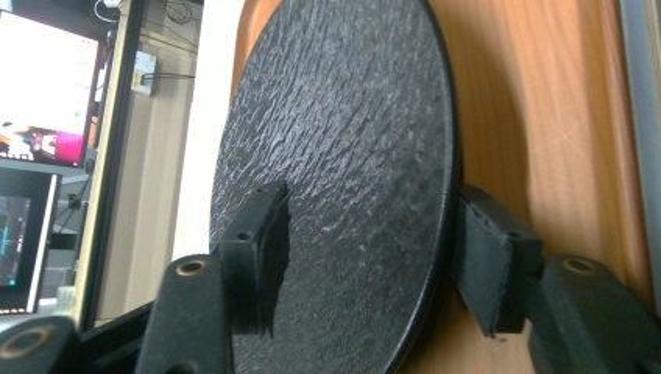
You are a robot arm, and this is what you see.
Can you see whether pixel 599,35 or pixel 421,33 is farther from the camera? Pixel 421,33.
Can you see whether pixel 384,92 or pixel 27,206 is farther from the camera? Pixel 27,206.
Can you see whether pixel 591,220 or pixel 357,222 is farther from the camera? Pixel 357,222.
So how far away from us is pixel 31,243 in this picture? 144.6 centimeters.
